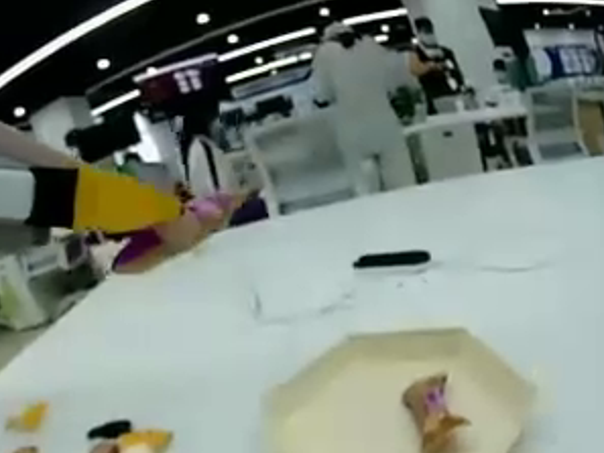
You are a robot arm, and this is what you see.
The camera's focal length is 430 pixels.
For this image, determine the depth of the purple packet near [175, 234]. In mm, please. 191
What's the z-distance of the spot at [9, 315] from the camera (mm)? 3135
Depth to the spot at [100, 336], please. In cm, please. 64.0
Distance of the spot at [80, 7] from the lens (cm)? 355.8
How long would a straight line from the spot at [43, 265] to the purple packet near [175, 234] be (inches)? 148.7
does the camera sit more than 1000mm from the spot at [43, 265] yep
